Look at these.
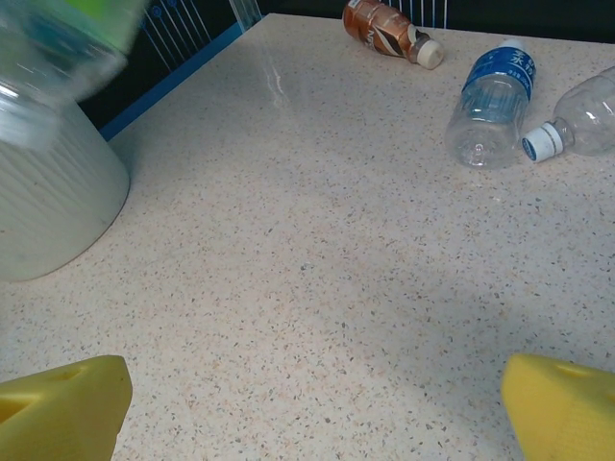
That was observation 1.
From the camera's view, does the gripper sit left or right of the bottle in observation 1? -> Left.
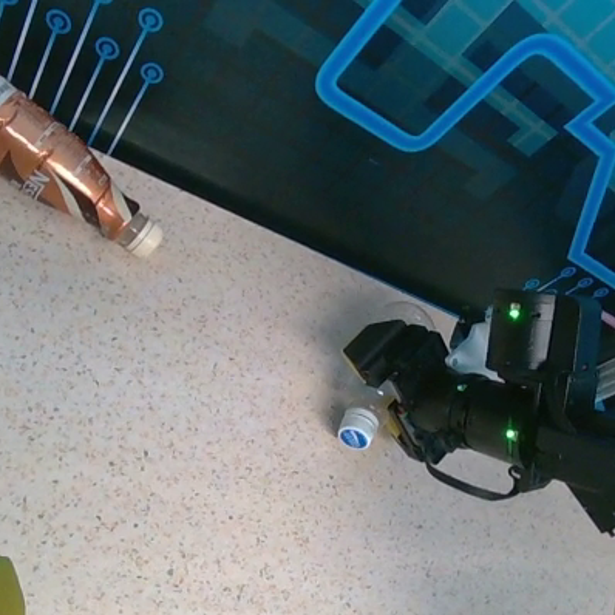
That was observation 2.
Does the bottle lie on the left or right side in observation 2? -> Left.
